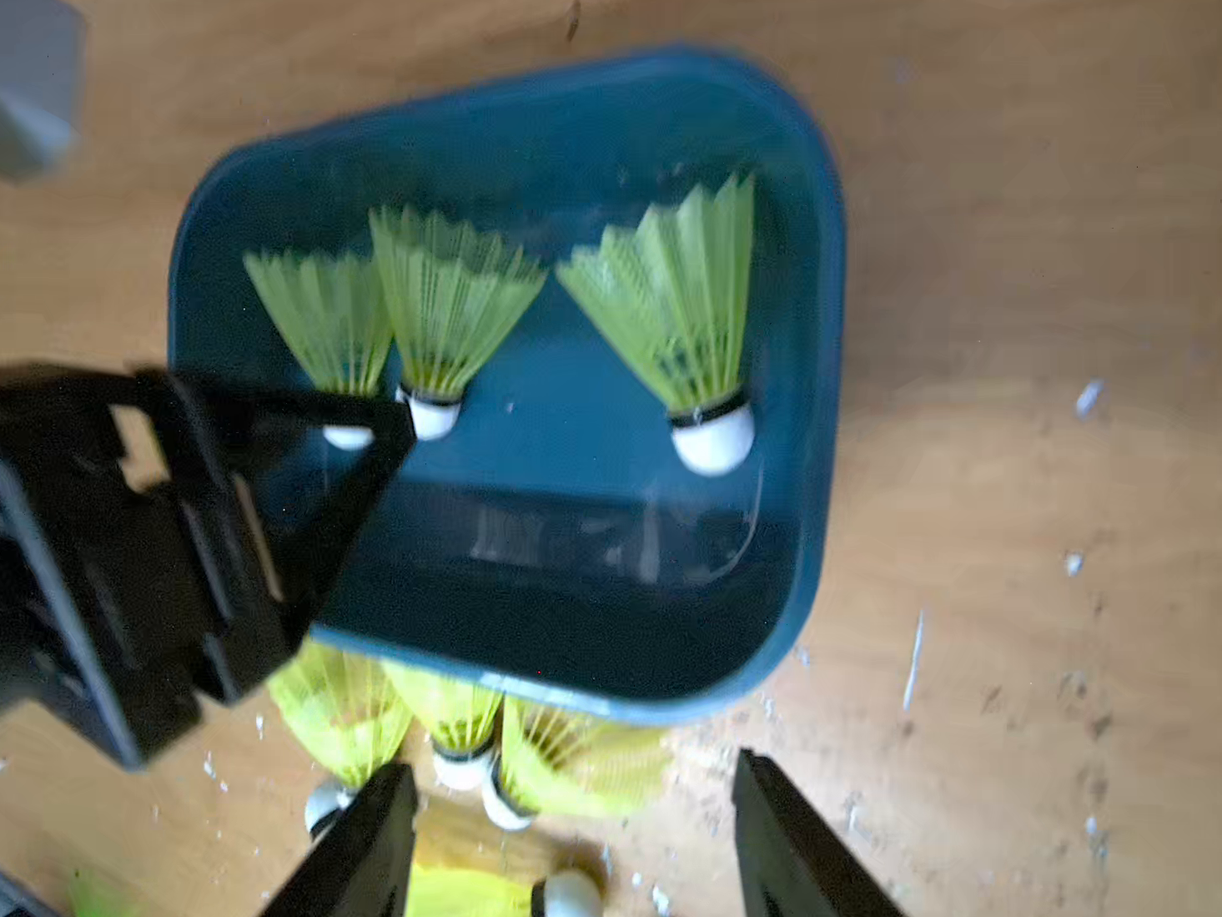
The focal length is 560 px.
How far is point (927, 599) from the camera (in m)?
0.176
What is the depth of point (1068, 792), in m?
0.164
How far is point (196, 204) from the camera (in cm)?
21.4
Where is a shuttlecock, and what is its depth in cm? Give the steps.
Location: (463, 283)
Edge pixels: (393, 326), (531, 301)
Apparent size = sqrt((531 - 393)^2 + (326 - 301)^2) = 140 px
Real size ≈ 5.3 cm
Depth = focal length * real size / apparent size = 560 * 5.3 / 140 = 21.2 cm
